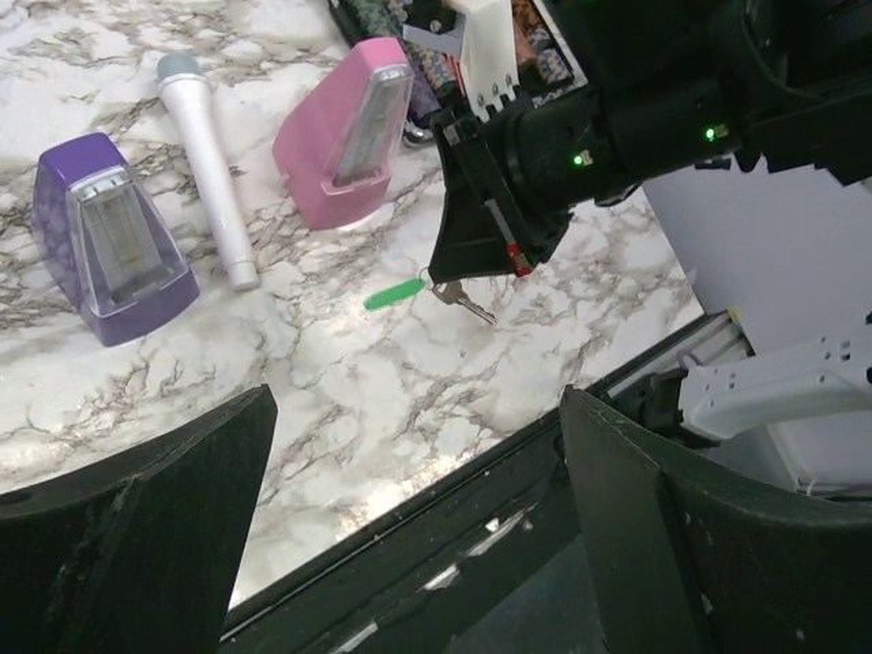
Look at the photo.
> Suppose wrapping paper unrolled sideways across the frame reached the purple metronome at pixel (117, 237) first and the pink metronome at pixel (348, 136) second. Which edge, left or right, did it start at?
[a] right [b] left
b
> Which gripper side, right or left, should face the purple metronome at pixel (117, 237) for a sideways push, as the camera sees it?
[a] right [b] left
b
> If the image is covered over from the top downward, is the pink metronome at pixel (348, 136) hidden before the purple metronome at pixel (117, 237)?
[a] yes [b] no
a
